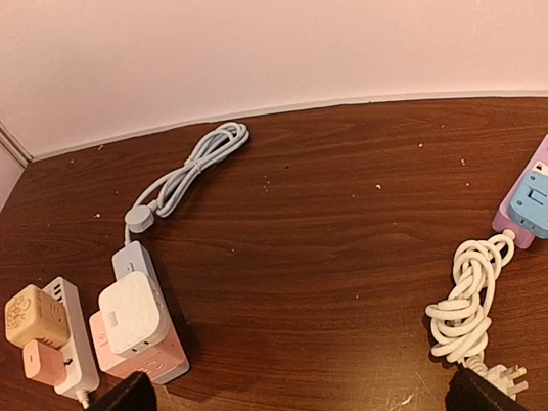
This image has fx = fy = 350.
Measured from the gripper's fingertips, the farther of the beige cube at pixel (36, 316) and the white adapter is the beige cube.
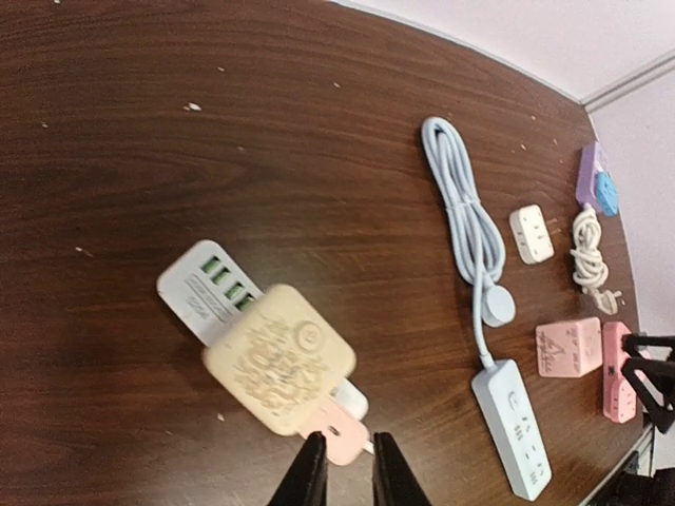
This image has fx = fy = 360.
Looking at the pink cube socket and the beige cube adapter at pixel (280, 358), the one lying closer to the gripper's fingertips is the beige cube adapter.
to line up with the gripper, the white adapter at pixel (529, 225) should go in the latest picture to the left.
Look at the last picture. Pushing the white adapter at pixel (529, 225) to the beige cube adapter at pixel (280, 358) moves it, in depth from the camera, closer
